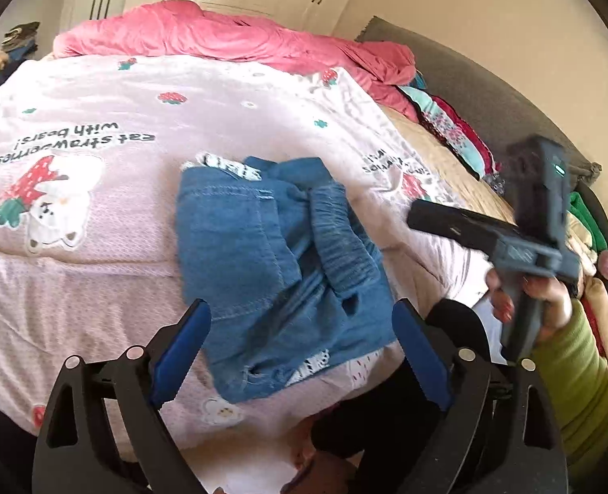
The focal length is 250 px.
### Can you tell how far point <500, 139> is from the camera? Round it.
100 centimetres.

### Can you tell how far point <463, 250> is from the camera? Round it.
38 centimetres.

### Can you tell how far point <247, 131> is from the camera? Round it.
35 centimetres.

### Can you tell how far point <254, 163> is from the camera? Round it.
26 centimetres.

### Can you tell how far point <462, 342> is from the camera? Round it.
26 centimetres.

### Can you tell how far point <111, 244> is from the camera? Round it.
16 centimetres.

